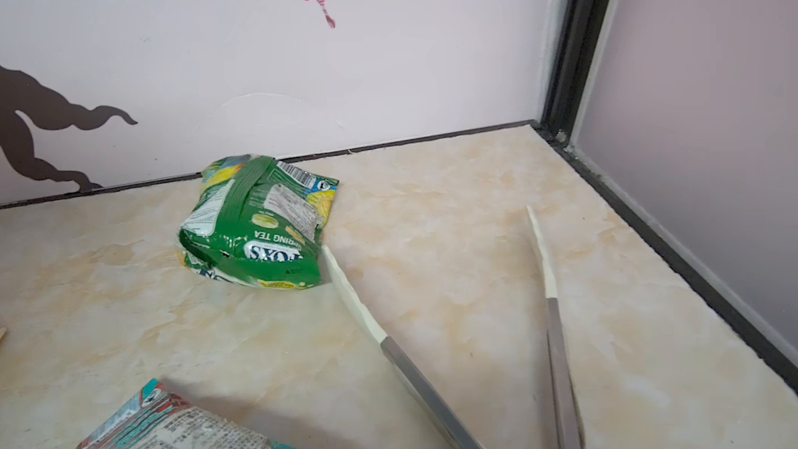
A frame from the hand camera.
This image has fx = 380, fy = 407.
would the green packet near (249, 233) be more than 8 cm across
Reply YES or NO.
YES
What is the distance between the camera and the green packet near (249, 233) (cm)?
27.2 cm
